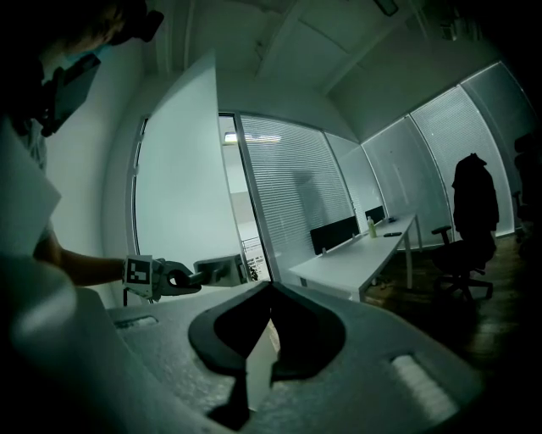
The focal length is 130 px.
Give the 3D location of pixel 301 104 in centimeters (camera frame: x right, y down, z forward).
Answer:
(44.0, -171.7, 155.2)

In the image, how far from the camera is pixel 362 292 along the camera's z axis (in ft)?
1.474

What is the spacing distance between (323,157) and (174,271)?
1.726 meters

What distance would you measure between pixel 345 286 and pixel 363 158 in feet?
8.109

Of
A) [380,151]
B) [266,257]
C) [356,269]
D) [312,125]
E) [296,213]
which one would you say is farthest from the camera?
[380,151]

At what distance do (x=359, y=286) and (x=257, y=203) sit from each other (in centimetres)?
82.1

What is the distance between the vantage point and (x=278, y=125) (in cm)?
126.9

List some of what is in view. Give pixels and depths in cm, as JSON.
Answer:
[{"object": "long white worktop", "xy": [360, 255], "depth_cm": 77.0}]

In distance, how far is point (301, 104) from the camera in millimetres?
1541

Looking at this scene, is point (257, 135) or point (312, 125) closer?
point (257, 135)

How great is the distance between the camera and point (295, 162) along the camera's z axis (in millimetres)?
1243

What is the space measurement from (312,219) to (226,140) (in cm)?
213.1

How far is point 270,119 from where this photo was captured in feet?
4.033

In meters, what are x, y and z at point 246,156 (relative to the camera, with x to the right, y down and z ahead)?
(-0.224, -0.513, 1.009)

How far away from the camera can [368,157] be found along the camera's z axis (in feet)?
6.602

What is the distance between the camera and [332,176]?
1.442 meters

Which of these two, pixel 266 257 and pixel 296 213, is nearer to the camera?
pixel 266 257

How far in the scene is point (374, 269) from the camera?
1.721ft
